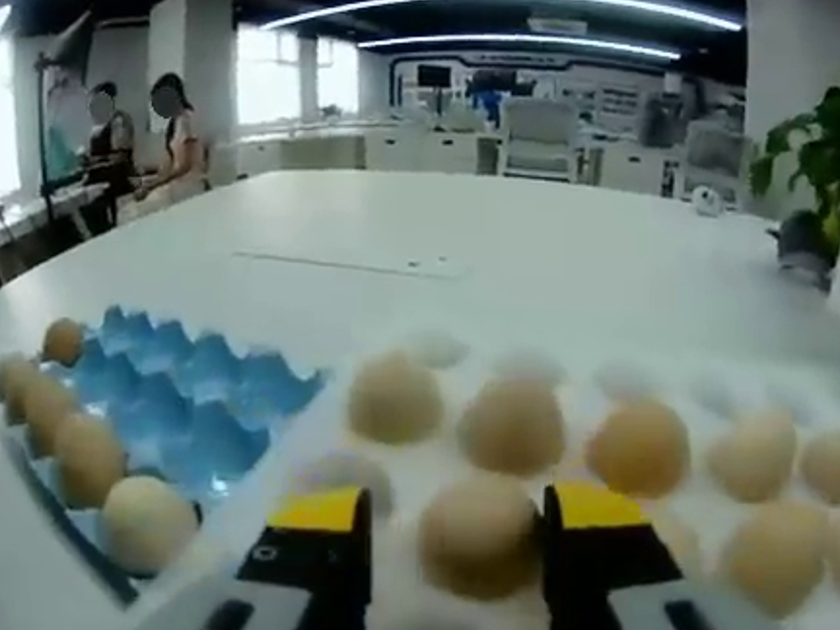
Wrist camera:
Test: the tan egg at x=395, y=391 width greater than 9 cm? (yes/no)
no
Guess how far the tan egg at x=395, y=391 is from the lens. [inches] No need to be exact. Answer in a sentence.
The depth of the tan egg at x=395, y=391 is 6 in.
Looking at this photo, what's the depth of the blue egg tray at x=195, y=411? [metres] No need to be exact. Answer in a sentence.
From the viewpoint of this photo, the blue egg tray at x=195, y=411 is 0.17 m away.
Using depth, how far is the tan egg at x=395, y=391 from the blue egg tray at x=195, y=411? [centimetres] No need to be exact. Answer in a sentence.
The 3D distance between the tan egg at x=395, y=391 and the blue egg tray at x=195, y=411 comes to 11 cm.
